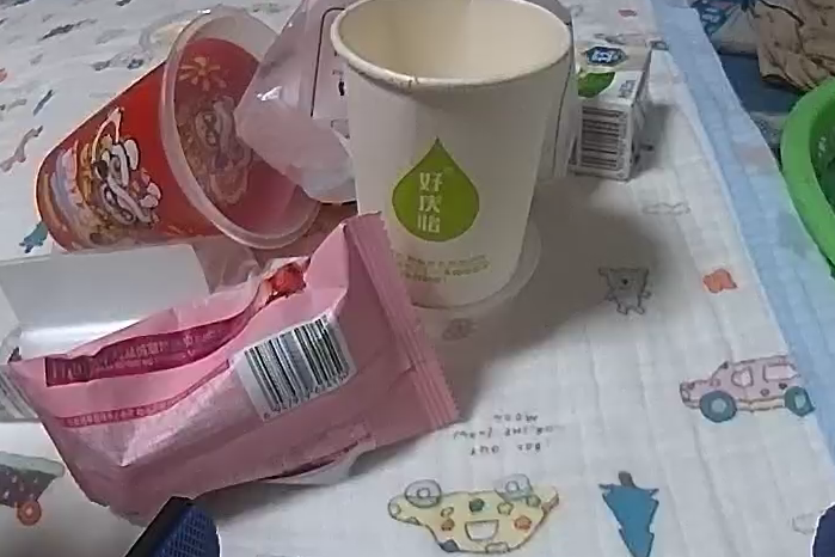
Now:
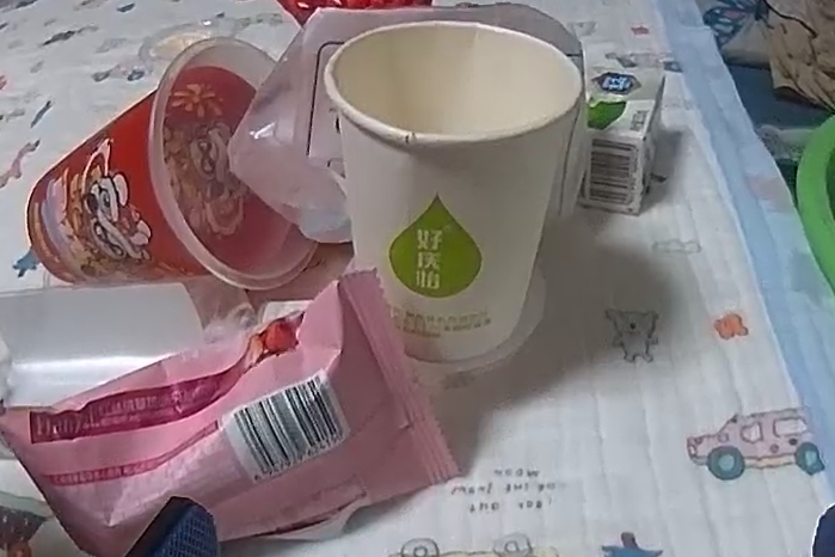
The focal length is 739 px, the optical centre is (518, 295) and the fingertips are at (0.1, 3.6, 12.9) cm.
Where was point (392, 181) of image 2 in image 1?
[395, 126]
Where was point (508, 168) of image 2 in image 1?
[505, 113]
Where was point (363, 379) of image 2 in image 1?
[368, 320]
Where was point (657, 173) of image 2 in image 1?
[646, 143]
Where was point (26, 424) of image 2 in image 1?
[42, 369]
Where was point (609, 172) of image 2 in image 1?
[599, 139]
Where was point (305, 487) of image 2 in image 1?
[312, 426]
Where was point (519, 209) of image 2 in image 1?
[515, 154]
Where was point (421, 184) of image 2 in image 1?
[422, 129]
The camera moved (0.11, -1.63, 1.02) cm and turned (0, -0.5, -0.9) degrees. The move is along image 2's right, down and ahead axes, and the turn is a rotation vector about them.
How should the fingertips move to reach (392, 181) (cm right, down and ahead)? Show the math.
Match in image 1: (395, 126)
Lens distortion: small
Without the rotation = (395, 126) rotated by (0, 0.5, 0.9) degrees = (404, 124)
Parallax in y = 124 − 181 = -57 px
Pixels from centre = 124 − 295 = -171 px
Depth = (focal length × move down − pixels from centre × move ahead) / parallax = (739 × (-1.63) − (-171) × 1.02) / (-57) = (-1204.57 − (-174.42)) / (-57) = -1030.15 / (-57) = 18.1 cm
Right of the camera = (x − centre x) × depth / focal length = (392 − 518) × 18.1 / 739 = -3.1 cm
Down from the camera = (y − centre y) × depth / focal length = (181 − 295) × 18.1 / 739 = -2.8 cm
Offset = (right, down, depth) − fingertips = (-3.1, -2.8, 18.1) − (0.1, 3.6, 12.9) = (-3.2, -6.4, 5.2) cm
Between the fingers? no
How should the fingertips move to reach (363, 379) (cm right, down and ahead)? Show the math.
Match in image 1: (368, 320)
Lens distortion: small
Without the rotation = (368, 320) rotated by (0, 0.5, 0.9) degrees = (374, 318)
Parallax in y = 318 − 379 = -61 px
Pixels from centre = 318 − 295 = 23 px
Depth = (focal length × move down − pixels from centre × move ahead) / parallax = (739 × (-1.63) − 23 × 1.02) / (-61) = (-1204.57 − 23.46) / (-61) = -1228.03 / (-61) = 20.1 cm
Right of the camera = (x − centre x) × depth / focal length = (363 − 518) × 20.1 / 739 = -4.2 cm
Down from the camera = (y − centre y) × depth / focal length = (379 − 295) × 20.1 / 739 = 2.3 cm
Offset = (right, down, depth) − fingertips = (-4.2, 2.3, 20.1) − (0.1, 3.6, 12.9) = (-4.3, -1.3, 7.2) cm
Between the fingers? no
